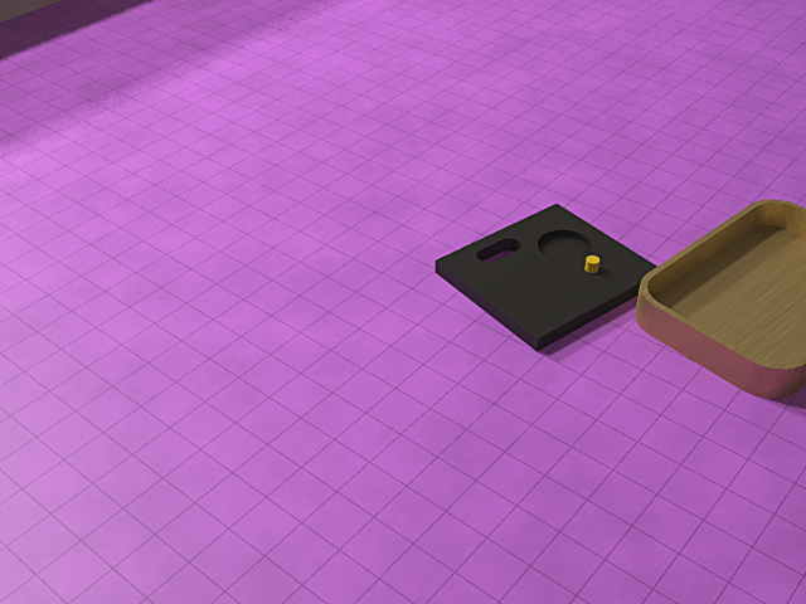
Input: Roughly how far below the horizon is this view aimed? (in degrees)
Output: 39
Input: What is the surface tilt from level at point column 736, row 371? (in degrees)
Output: 90
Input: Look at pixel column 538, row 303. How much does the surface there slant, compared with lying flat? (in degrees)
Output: 0
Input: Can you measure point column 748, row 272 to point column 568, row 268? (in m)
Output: 0.13
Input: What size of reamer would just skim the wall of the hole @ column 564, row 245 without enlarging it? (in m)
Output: 0.04
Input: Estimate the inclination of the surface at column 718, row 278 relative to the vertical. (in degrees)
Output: 90
